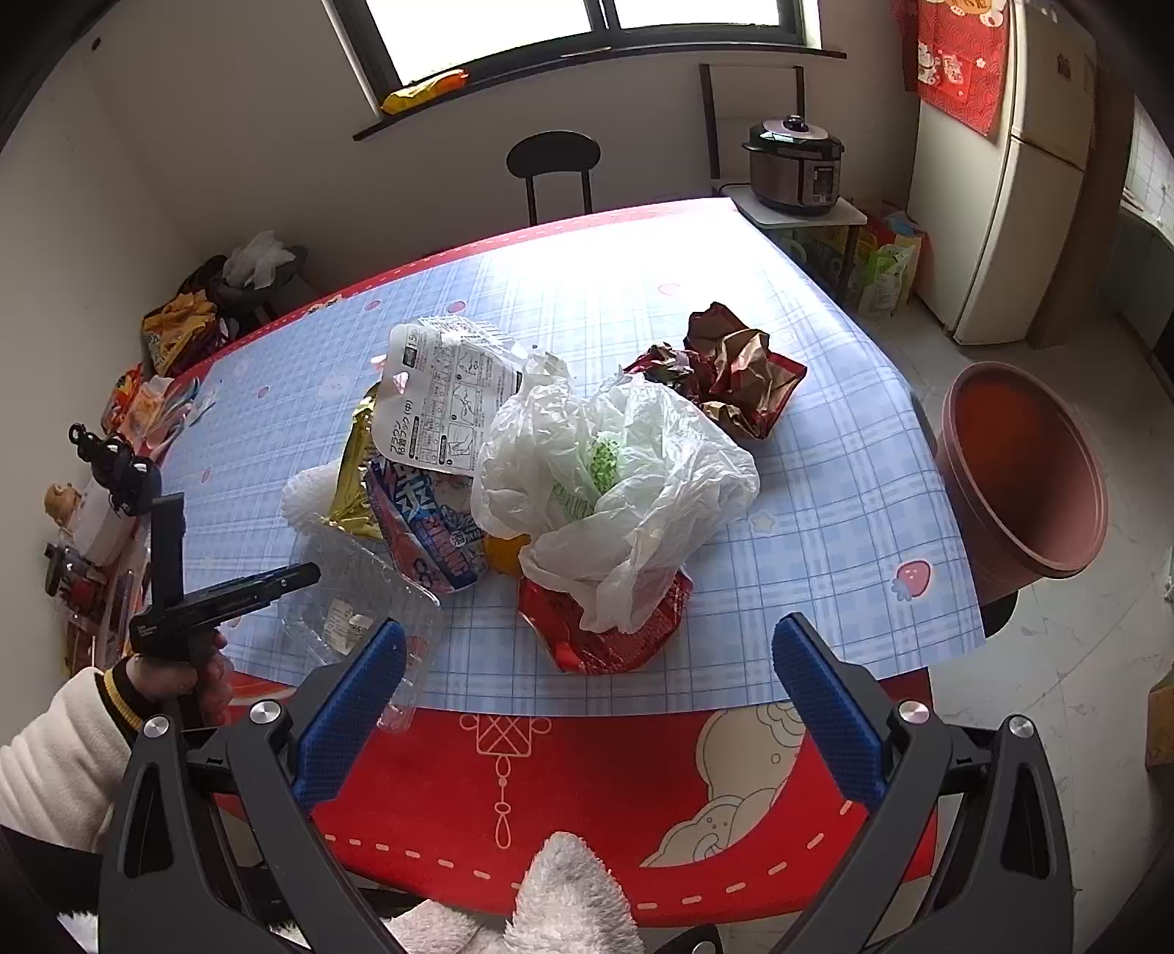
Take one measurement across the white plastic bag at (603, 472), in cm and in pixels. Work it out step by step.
Physical span ≈ 13.6 cm
Edges: (521, 563), (675, 394)
Span in pixels = √((675 − 521)² + (563 − 394)²) = 229 px
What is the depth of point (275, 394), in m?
0.563
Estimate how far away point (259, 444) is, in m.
0.511
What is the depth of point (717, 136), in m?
1.103
